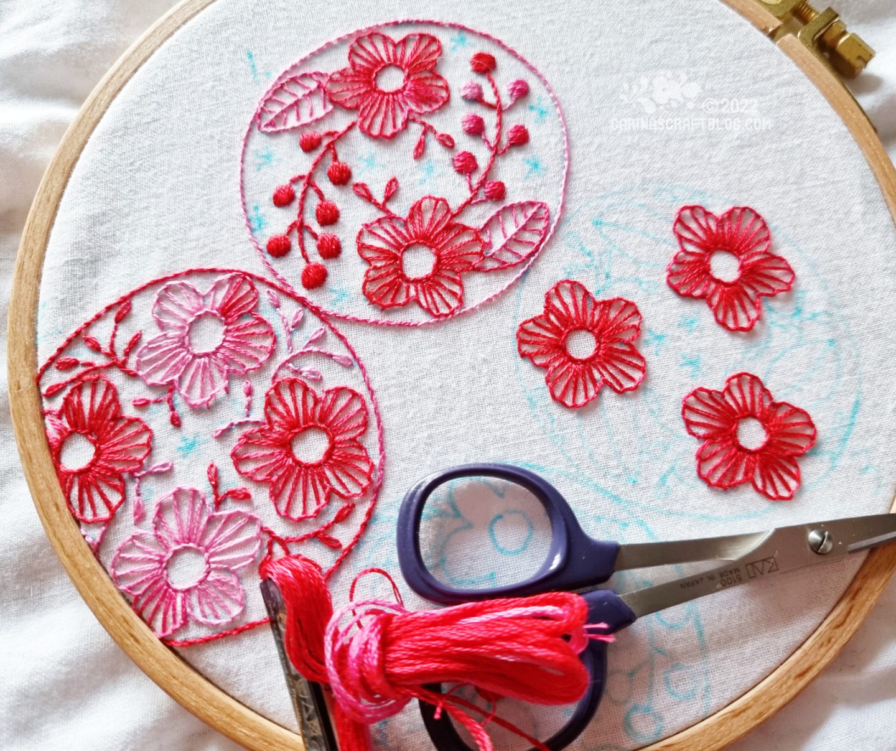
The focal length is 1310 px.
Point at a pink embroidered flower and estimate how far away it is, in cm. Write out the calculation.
Pixel: (188, 563)
Edges: (134, 610), (246, 513)
Size in pixels = sqrt((246 - 134)^2 + (610 - 513)^2) = 148 px
Real size ≈ 2.3 cm
Depth = focal length * real size / size in pixels = 1310 * 2.3 / 148 = 20.4 cm
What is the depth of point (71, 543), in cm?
20.6
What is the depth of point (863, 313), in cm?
22.0
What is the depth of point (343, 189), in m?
0.221
